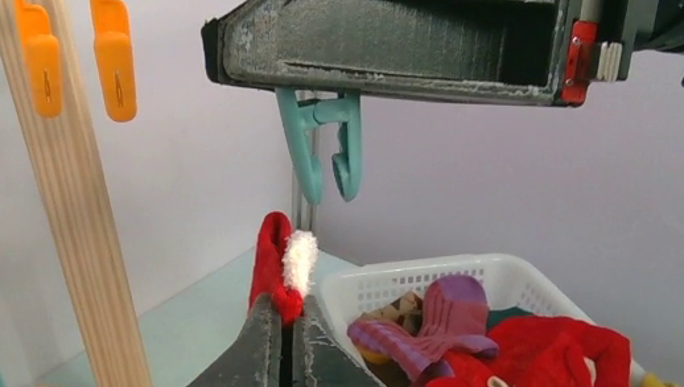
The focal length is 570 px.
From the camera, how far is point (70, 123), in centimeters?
37.0 centimeters.

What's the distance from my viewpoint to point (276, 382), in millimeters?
88 millimeters.

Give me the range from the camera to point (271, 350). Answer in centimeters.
10.0 centimeters.

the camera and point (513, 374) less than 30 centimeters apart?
No.

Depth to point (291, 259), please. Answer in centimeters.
13.7 centimeters.

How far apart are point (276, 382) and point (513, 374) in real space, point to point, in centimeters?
46.4 centimeters.

